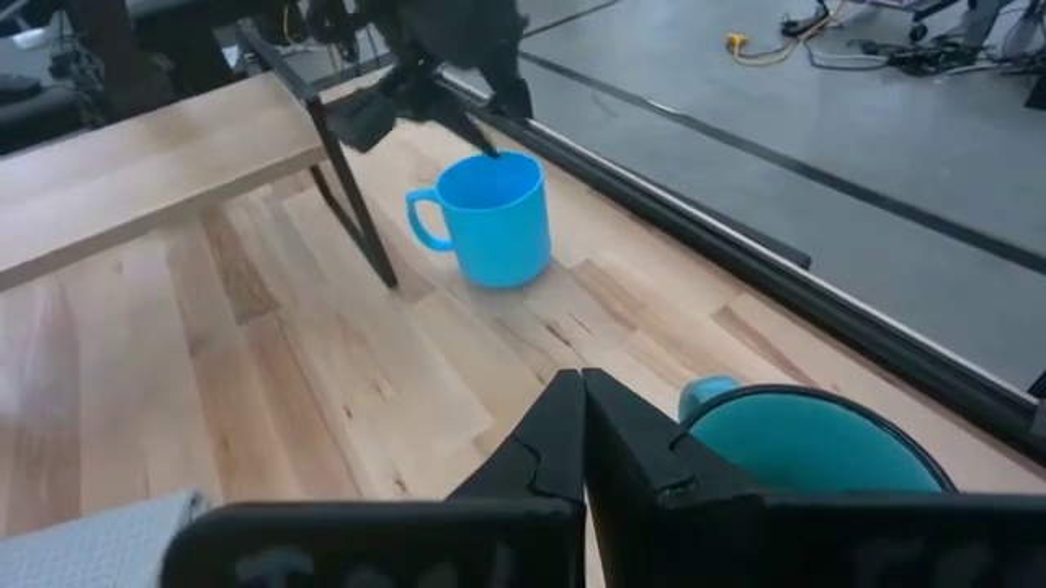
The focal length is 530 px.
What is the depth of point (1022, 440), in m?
0.30
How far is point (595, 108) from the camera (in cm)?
250.5
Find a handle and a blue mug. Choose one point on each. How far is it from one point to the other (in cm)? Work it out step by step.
Handle: at (437, 244), depth ≈ 47.0 cm
Blue mug: at (487, 193), depth ≈ 45.7 cm
Gap across the image ≈ 6.2 cm
Depth gap = 47.0 - 45.7 = 1.3 cm
Straight-line distance = √(gap across the image² + depth gap²) = √(6.2² + 1.3²) = 6.3 cm
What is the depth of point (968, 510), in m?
0.04
